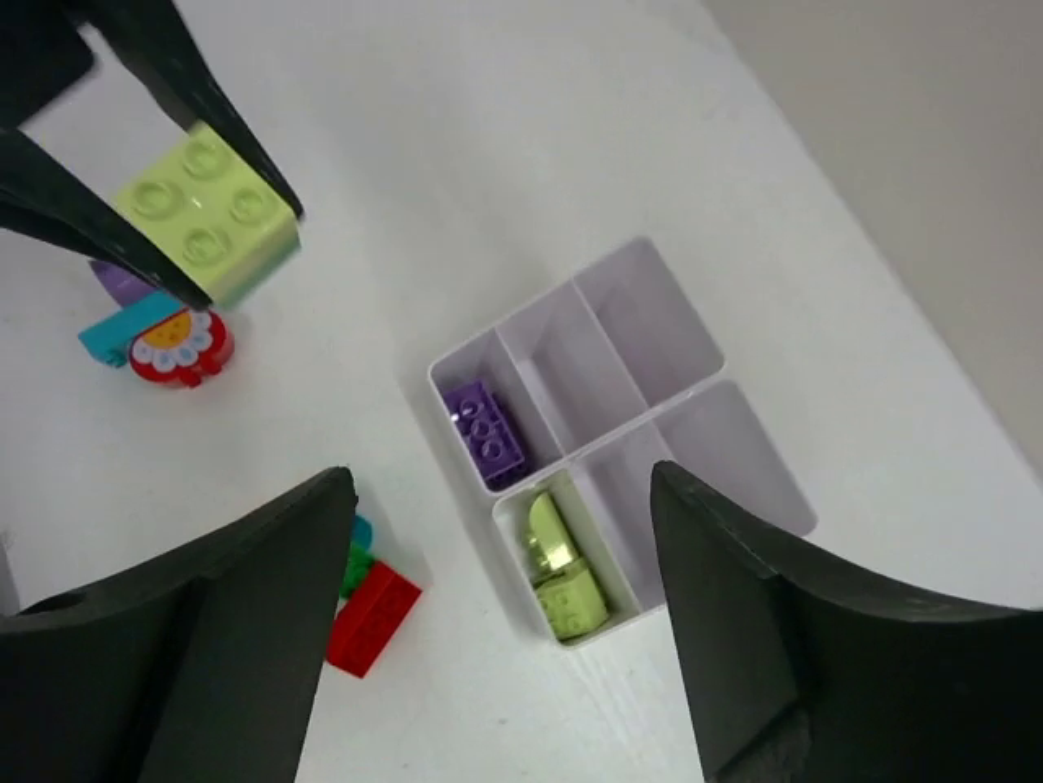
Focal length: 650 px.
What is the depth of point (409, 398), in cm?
46.7
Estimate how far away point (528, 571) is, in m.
0.413
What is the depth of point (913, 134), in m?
0.482
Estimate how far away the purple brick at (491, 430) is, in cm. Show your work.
Real size ≈ 3.3 cm
Edges: (466, 445), (510, 421)
Size in the image = √((510 - 466)² + (445 - 421)²) = 50 px
Depth = focal length × real size / size in the image = 650 × 3.3 / 50 = 42.9 cm
